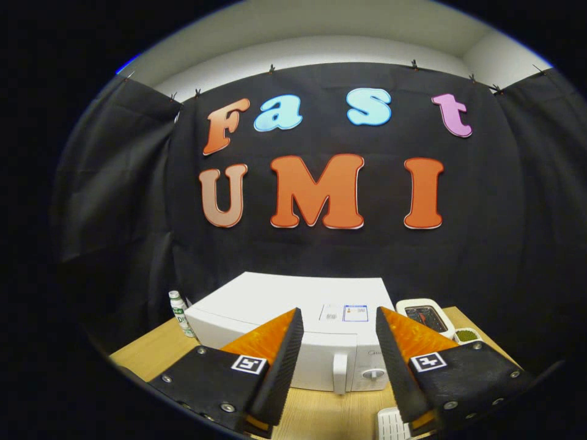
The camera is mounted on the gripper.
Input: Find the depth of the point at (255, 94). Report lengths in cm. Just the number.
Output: 81.5
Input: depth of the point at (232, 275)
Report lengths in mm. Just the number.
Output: 874
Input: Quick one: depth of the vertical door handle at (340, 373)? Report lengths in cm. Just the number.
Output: 19.5
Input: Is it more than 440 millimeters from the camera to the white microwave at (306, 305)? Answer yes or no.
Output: No
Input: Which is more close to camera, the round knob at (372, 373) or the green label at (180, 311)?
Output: round knob
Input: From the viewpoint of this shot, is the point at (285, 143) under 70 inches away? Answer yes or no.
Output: Yes
